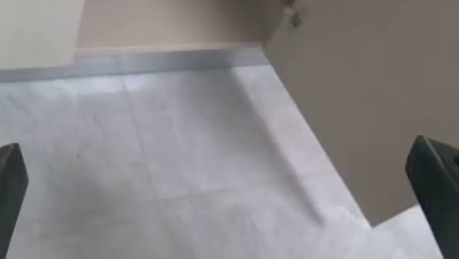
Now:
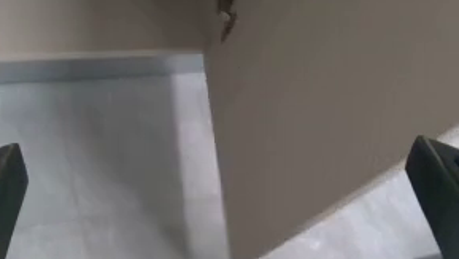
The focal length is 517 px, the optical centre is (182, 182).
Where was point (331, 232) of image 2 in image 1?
hidden
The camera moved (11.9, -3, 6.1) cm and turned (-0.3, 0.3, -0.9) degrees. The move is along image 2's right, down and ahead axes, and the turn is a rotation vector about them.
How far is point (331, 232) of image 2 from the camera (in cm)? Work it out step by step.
Same point in image 1: hidden, so can't triangulate
Estimated depth ≈ 100.7 cm
